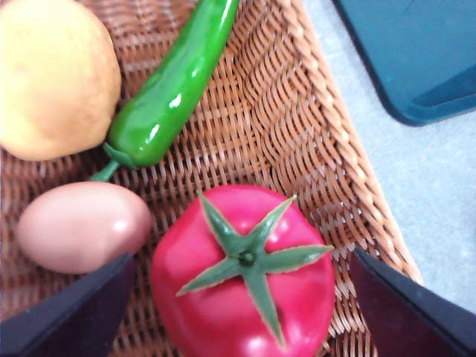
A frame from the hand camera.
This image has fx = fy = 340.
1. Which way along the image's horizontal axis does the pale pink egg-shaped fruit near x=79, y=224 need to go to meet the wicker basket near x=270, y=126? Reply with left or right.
right
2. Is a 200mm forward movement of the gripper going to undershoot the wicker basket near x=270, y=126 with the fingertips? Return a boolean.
False
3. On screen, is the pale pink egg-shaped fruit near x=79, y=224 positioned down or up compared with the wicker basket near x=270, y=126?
down
